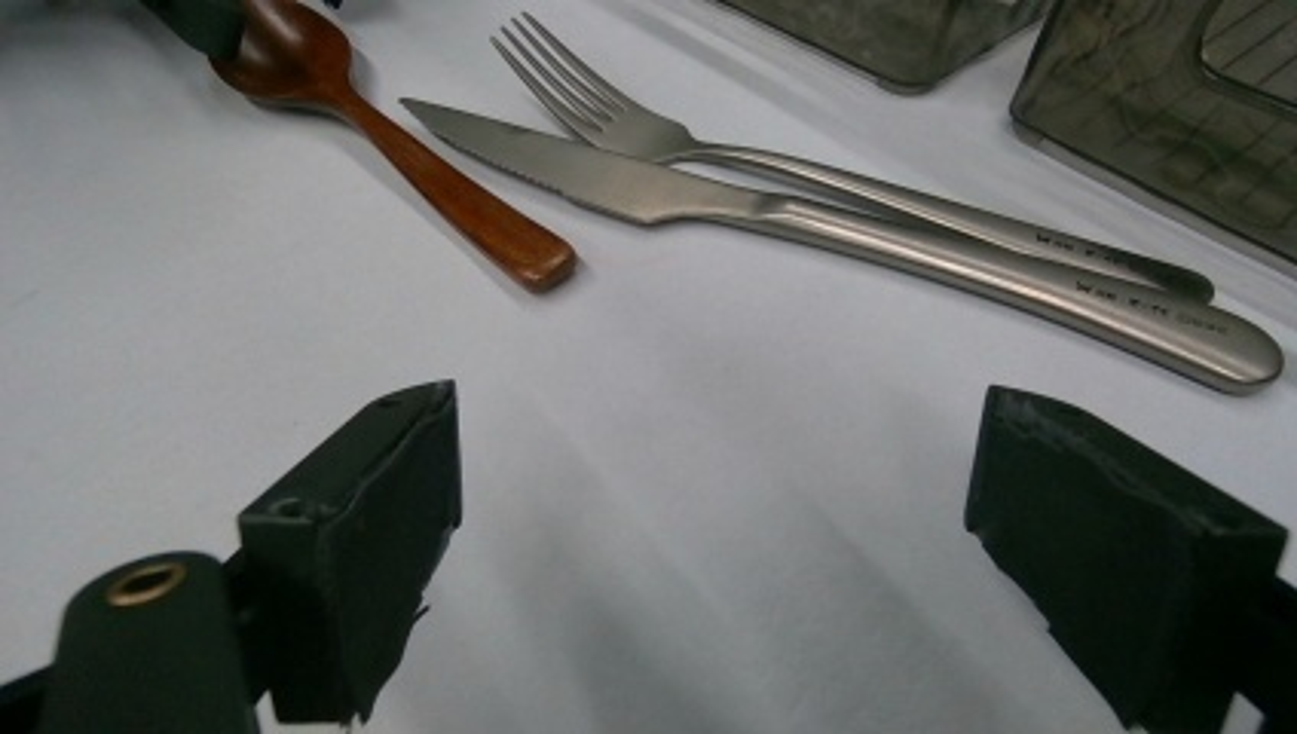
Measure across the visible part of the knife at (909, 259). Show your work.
True size ≈ 22.3 cm
Opposite edges: (417, 117), (1281, 366)
Size in pixels = sqrt((1281 - 417)^2 + (366 - 117)^2) = 899 px
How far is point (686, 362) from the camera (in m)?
0.147
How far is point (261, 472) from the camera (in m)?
0.138
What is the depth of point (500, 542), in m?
0.125
